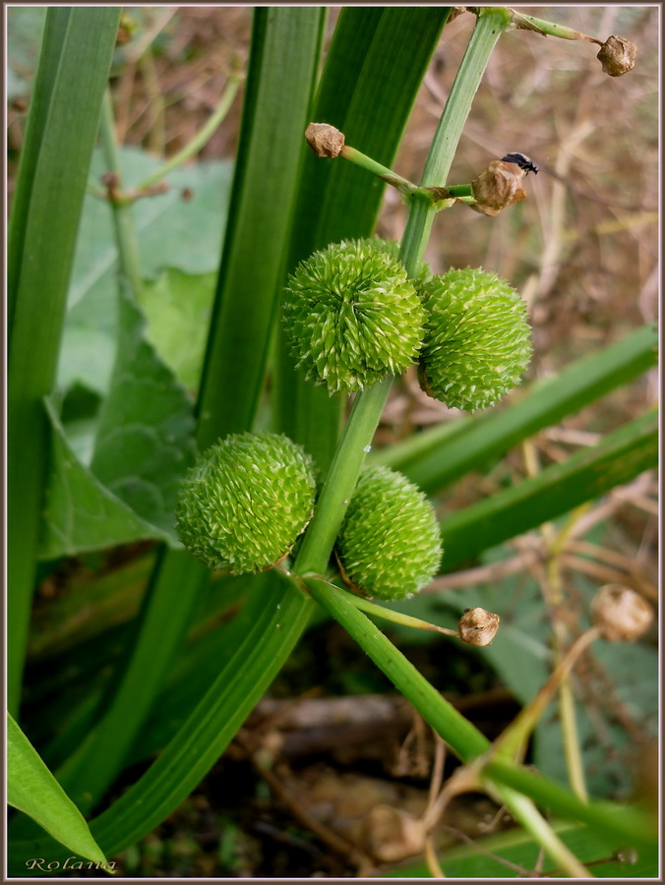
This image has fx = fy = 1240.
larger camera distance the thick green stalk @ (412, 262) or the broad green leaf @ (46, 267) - The broad green leaf
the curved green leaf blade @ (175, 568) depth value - 211 mm
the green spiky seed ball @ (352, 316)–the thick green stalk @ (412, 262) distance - 11 mm
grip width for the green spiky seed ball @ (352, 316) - 18 mm
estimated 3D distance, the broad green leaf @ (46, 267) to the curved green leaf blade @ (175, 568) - 55 mm
